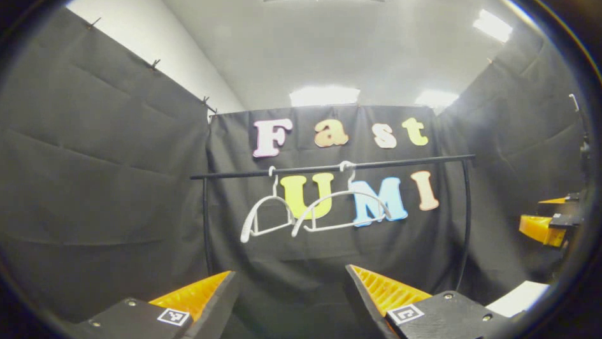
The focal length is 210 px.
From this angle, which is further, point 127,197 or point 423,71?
point 423,71

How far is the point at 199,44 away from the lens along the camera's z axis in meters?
1.855

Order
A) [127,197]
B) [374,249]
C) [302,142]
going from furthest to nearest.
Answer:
[302,142], [374,249], [127,197]

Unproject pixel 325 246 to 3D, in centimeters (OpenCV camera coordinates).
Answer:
(14.5, 48.7, 105.5)

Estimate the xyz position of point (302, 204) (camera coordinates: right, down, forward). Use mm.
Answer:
(10, 251, 1277)

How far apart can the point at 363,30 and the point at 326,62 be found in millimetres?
798

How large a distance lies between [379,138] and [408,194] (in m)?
0.521

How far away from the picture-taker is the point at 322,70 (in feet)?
8.746

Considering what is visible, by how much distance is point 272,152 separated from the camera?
1.433 meters

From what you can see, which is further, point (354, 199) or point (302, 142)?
point (302, 142)

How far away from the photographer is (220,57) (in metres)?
2.153

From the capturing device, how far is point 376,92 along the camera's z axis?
117.70 inches

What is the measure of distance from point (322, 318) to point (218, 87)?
2706mm

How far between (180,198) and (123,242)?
51.9cm

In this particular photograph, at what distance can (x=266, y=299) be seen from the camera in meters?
0.959

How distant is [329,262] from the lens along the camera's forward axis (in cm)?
101.6

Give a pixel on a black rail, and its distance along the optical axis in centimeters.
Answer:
(330, 167), 62.0 centimeters

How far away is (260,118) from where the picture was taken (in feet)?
5.109
